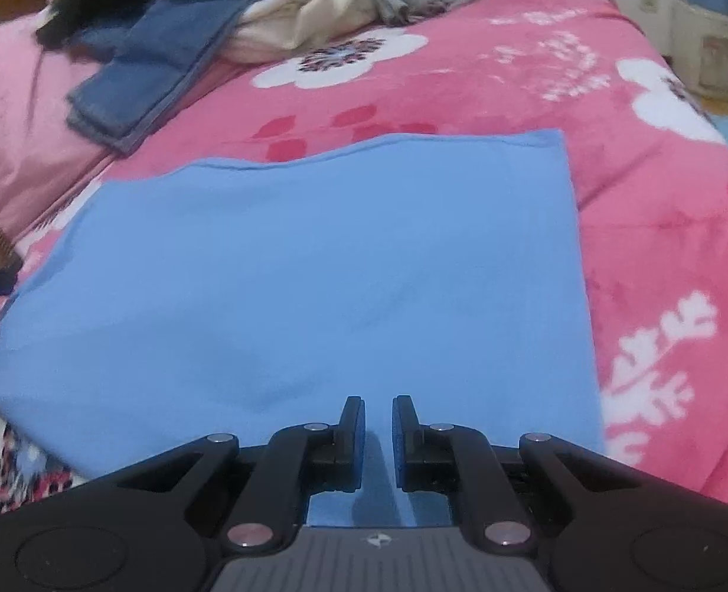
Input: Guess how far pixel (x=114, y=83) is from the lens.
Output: The depth is 52.3 cm.
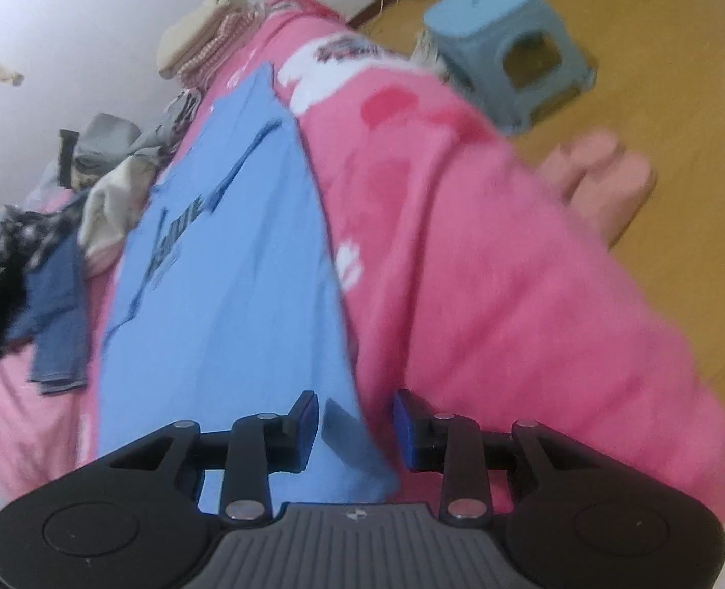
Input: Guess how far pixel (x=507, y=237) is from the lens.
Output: The depth is 16.1 cm.
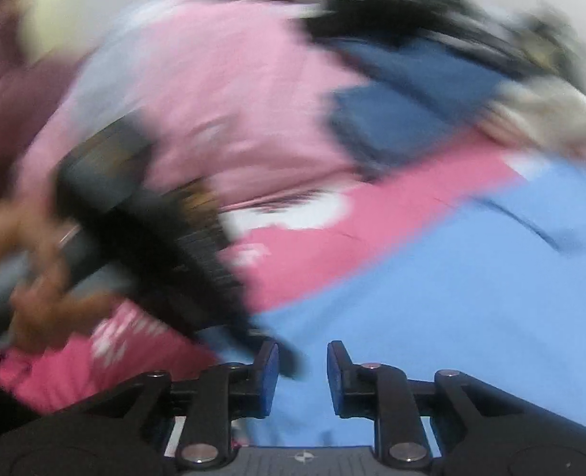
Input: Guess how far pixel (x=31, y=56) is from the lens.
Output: The depth is 55.6 cm.
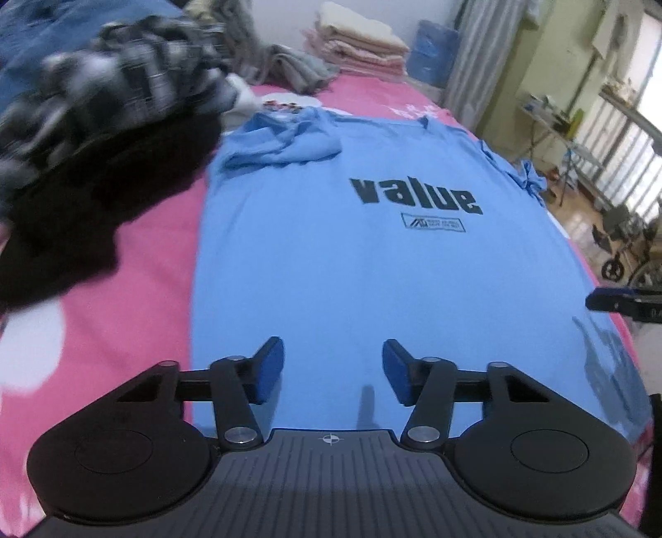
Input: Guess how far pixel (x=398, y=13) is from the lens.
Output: The depth is 115.8 cm.
